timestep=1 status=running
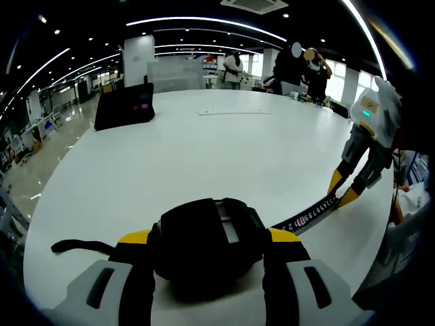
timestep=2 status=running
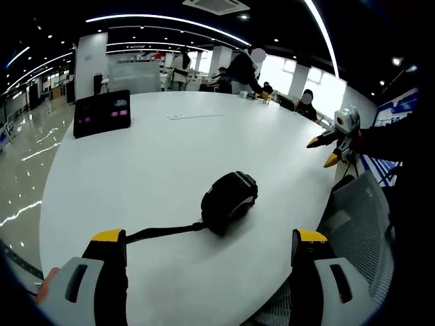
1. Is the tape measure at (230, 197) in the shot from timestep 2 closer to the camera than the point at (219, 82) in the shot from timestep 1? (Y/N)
Y.
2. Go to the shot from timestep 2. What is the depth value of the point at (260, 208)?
26.6 cm.
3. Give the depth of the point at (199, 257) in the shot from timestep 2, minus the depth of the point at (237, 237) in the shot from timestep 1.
9.4 cm.
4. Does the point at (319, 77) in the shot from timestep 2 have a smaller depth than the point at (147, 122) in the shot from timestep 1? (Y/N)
N.
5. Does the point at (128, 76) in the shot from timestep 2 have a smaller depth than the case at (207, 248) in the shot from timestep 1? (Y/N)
N.
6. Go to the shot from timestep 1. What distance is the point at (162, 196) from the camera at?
19.2 cm.
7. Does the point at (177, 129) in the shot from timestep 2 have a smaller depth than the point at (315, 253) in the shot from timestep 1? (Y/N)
N.
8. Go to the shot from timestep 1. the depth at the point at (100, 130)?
37.8 cm.
